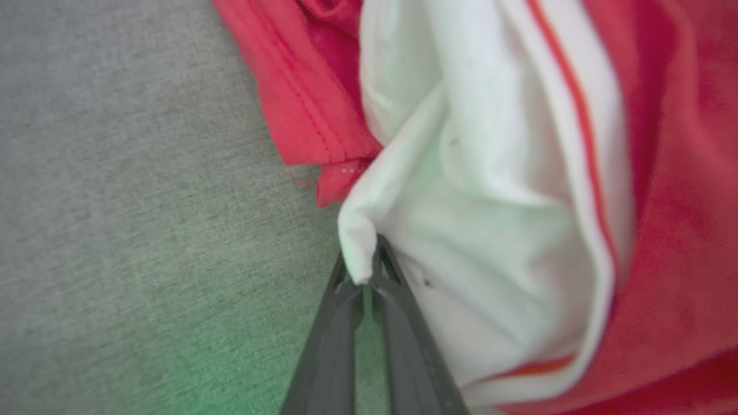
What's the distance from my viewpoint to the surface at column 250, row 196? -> 4.0 inches
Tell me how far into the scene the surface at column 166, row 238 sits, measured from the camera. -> 3.8 inches
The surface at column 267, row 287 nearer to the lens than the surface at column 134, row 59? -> yep
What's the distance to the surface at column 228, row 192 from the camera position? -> 4.0 inches
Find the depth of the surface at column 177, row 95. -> 4.3 inches
